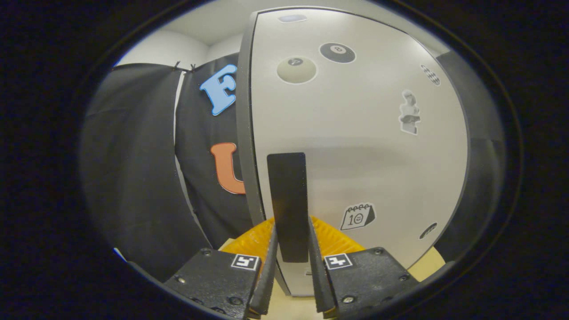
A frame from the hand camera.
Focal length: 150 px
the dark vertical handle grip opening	0.028 m
